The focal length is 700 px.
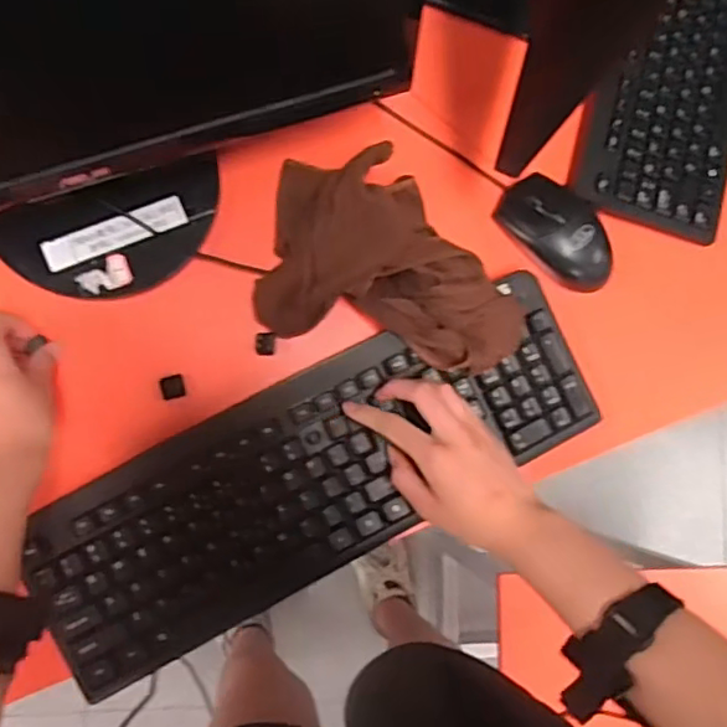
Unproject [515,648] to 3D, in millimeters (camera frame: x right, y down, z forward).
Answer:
(198, 371, 915)

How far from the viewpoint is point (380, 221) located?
1.566 feet

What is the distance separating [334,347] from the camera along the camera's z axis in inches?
22.00

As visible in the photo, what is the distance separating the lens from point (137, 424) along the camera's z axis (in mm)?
523

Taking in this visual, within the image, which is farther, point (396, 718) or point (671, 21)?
point (671, 21)

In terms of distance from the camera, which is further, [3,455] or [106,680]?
[106,680]

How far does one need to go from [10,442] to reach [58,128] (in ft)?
0.92

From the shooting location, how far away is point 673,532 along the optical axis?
1.48 m

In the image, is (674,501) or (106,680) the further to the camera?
(674,501)

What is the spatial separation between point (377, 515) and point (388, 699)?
174 mm

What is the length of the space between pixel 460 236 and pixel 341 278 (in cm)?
14.0

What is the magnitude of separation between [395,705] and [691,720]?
0.906 feet

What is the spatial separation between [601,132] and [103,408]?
461 mm

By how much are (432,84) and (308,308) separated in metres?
0.23

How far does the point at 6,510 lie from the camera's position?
389 millimetres

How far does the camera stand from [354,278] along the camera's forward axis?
50.4 centimetres

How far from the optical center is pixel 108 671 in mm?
497

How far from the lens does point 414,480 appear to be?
1.610 feet

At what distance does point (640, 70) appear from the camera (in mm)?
605

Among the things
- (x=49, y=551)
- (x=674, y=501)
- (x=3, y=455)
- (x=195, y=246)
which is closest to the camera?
(x=3, y=455)

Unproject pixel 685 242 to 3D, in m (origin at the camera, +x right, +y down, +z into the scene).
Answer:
(0.284, -0.107, 0.618)

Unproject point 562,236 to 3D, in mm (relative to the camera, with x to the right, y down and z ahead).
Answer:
(162, -104, 572)

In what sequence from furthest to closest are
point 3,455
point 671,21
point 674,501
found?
point 674,501 → point 671,21 → point 3,455
